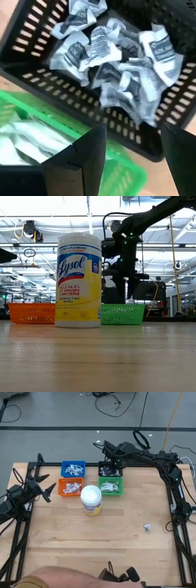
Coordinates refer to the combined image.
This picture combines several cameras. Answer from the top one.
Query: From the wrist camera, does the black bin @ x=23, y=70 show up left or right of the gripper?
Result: left
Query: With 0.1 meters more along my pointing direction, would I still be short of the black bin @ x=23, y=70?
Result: no
